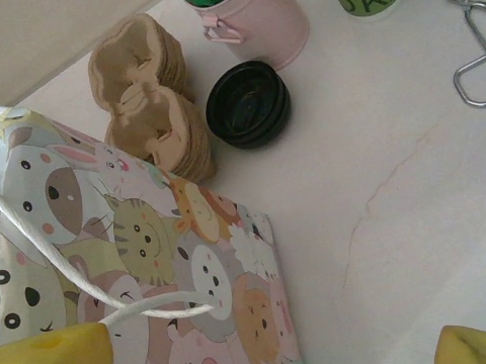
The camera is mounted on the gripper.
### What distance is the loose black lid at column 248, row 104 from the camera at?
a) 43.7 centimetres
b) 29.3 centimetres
a) 43.7 centimetres

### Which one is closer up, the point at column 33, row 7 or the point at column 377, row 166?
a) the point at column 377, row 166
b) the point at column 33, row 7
a) the point at column 377, row 166

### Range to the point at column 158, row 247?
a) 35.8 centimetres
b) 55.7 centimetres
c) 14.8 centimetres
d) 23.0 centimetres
d) 23.0 centimetres

